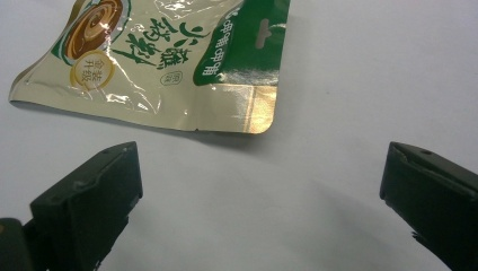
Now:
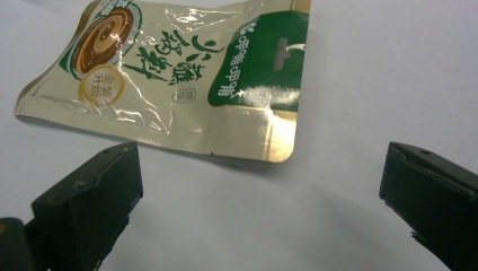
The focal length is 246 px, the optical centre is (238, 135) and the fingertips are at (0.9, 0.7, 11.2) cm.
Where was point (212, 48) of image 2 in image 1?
[199, 34]
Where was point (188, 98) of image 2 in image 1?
[175, 80]
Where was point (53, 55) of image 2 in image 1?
[46, 45]
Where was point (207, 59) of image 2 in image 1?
[194, 44]
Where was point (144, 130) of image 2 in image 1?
[134, 111]
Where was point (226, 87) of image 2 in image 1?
[210, 67]
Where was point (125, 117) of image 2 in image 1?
[115, 100]
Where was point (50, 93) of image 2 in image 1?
[42, 78]
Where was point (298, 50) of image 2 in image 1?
[279, 28]
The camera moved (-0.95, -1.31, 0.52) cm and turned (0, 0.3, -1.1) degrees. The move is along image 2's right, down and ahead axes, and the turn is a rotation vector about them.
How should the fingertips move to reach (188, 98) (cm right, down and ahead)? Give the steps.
Match in image 1: (175, 80)
Lens distortion: small
Without the rotation = (175, 80) rotated by (0, -0.3, 1.1) degrees = (175, 79)
Parallax in y = 79 - 98 = -19 px
Pixels from centre = 79 - 135 = -56 px
Depth = (focal length * move down - pixels from centre * move ahead) / parallax = (246 * (-1.31) - (-56) * 0.52) / (-19) = (-322.26 - (-29.12)) / (-19) = -293.14 / (-19) = 15.4 cm
Right of the camera = (x - centre x) * depth / focal length = (188 - 238) * 15.4 / 246 = -3.1 cm
Down from the camera = (y - centre y) * depth / focal length = (98 - 135) * 15.4 / 246 = -2.3 cm
Offset = (right, down, depth) - fingertips = (-3.1, -2.3, 15.4) - (0.9, 0.7, 11.2) = (-4.0, -3.0, 4.2) cm
Between the fingers? no
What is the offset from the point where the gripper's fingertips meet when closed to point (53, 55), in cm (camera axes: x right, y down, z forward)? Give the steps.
Match in image 1: (46, 45)
Lens distortion: small
Without the rotation = (46, 45) rotated by (0, -0.3, 1.1) degrees = (46, 41)
Parallax in y = 41 - 55 = -14 px
Pixels from centre = 41 - 135 = -94 px
Depth = (focal length * move down - pixels from centre * move ahead) / parallax = (246 * (-1.31) - (-94) * 0.52) / (-14) = (-322.26 - (-48.88)) / (-14) = -273.38 / (-14) = 19.5 cm
Right of the camera = (x - centre x) * depth / focal length = (53 - 238) * 19.5 / 246 = -14.7 cm
Down from the camera = (y - centre y) * depth / focal length = (55 - 135) * 19.5 / 246 = -6.3 cm
Offset = (right, down, depth) - fingertips = (-14.7, -6.3, 19.5) - (0.9, 0.7, 11.2) = (-15.6, -7.0, 8.3) cm
Between the fingers? no
